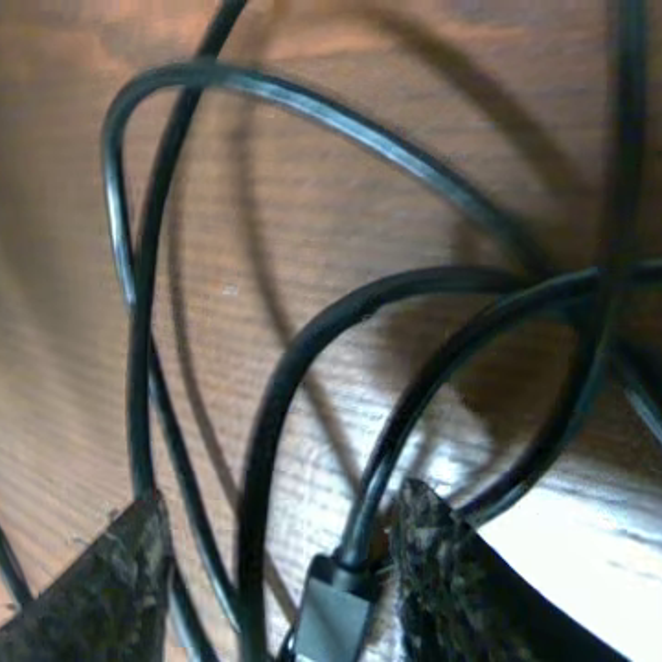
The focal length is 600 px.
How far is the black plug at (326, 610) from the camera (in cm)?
11.5
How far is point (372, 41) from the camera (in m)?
0.115
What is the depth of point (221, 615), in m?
0.158
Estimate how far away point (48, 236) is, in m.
0.183
